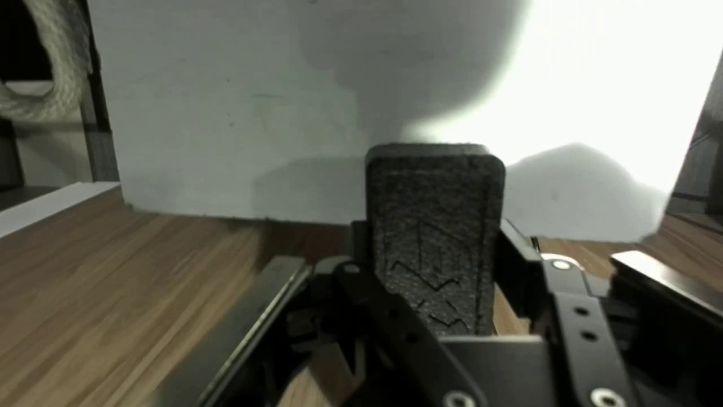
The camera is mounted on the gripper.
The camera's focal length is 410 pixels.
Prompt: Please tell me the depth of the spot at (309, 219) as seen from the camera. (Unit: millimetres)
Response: 238 millimetres.

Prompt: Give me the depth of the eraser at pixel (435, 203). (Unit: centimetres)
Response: 16.5 centimetres.

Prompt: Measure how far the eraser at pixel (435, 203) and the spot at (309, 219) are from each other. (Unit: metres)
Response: 0.095 metres.

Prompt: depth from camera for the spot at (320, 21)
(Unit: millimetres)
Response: 201 millimetres.

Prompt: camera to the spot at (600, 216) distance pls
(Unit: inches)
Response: 8.8 inches.

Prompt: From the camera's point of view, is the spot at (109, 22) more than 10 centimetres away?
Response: Yes.

